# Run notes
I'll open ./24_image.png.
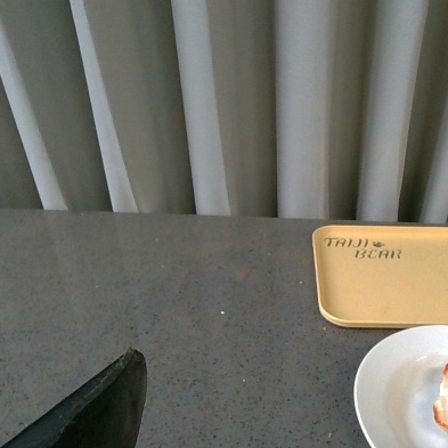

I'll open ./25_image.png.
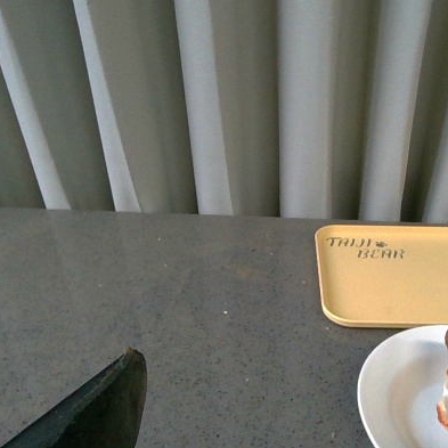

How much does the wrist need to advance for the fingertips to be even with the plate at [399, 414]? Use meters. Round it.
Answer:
Approximately 0.19 metres.
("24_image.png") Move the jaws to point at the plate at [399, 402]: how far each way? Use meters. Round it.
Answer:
0.09 metres right, 0.22 metres down.
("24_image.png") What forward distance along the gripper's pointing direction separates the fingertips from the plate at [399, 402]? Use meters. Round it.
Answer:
Approximately 0.21 metres.
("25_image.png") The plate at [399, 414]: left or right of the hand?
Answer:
Right.
